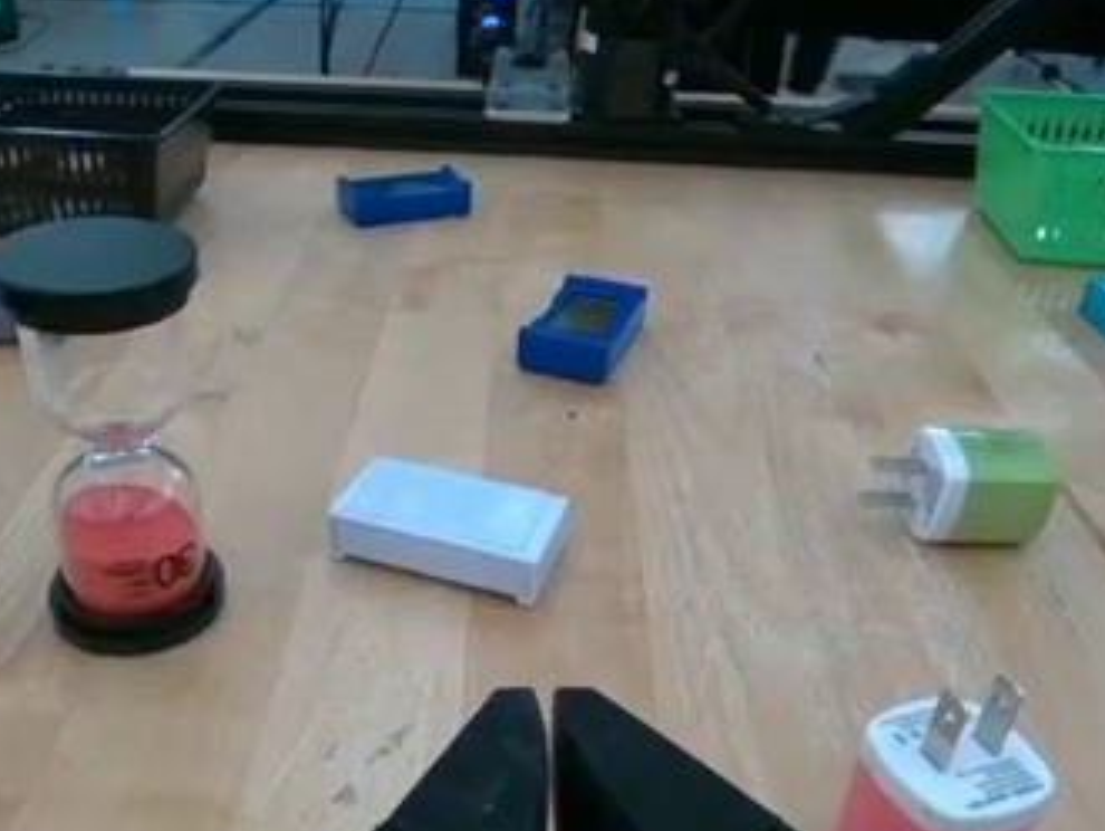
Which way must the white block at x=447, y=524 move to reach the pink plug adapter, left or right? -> right
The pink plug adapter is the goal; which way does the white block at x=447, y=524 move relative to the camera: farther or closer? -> closer
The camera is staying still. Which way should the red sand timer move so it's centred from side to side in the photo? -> right
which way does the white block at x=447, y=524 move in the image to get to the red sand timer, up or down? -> up
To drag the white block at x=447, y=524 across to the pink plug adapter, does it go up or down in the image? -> down
